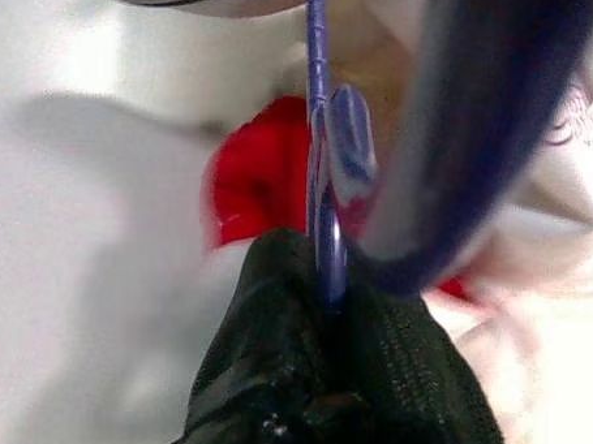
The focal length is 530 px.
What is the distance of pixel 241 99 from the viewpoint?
0.819ft

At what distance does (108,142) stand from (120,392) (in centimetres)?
9.7

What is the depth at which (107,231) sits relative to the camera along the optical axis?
0.195 m

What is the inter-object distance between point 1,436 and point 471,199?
15.7 cm

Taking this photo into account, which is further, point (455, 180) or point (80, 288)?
point (80, 288)

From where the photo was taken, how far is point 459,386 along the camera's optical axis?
6.2cm

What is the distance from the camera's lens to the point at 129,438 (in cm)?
17.1

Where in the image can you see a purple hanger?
(318, 107)

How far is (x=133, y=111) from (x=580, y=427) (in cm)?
20.0

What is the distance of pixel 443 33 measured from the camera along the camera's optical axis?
0.201 ft

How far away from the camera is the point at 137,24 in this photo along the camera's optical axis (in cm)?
23.7

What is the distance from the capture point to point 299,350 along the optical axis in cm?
6.3

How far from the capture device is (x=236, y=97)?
9.80 inches

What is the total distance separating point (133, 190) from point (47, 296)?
5.2 cm

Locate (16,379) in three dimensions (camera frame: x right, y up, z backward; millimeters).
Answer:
(-88, -49, -162)

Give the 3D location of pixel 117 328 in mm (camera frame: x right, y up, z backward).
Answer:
(-62, -37, -182)

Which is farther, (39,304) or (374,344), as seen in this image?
(39,304)

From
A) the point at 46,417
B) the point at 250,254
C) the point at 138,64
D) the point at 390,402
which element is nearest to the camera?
the point at 390,402
